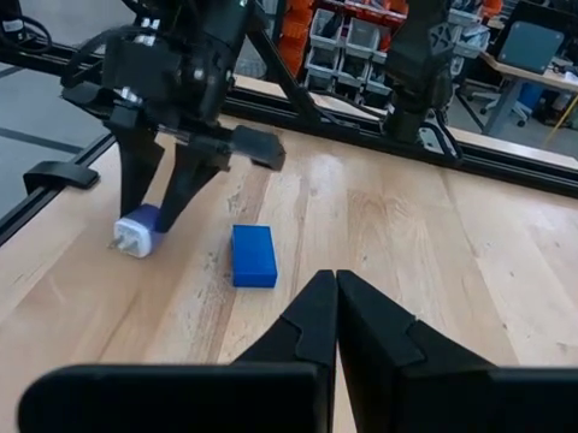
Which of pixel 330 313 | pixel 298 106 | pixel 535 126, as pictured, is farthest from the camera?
pixel 535 126

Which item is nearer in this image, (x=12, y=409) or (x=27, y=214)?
(x=12, y=409)

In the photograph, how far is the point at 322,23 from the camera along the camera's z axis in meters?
1.996

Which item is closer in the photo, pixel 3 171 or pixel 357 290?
pixel 357 290

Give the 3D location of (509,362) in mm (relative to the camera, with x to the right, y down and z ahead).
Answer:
(177, 117, 306)

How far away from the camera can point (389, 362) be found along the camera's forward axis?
0.060 m

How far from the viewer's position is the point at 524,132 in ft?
10.993

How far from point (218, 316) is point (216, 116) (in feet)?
0.503

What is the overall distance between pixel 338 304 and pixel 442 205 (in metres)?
0.446

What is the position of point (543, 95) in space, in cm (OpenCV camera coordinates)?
(241.8, -114.8, 363.4)

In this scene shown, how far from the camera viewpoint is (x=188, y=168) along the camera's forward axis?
0.297 meters

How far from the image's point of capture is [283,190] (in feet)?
1.442

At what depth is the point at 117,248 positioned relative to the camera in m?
0.319

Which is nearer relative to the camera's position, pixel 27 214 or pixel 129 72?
pixel 129 72

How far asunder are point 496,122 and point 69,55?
2.342 meters

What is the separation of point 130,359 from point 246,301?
91mm

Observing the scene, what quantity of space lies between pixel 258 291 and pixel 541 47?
203.4 centimetres

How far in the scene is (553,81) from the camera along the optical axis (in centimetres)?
177.0

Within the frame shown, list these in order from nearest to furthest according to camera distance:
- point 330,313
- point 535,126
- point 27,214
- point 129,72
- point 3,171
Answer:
point 330,313, point 129,72, point 27,214, point 3,171, point 535,126

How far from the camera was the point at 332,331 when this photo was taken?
0.227ft

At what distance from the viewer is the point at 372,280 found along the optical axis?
351 mm

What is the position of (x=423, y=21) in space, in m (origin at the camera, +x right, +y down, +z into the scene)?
(0.170, -0.247, 0.488)

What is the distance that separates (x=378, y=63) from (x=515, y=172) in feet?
5.054
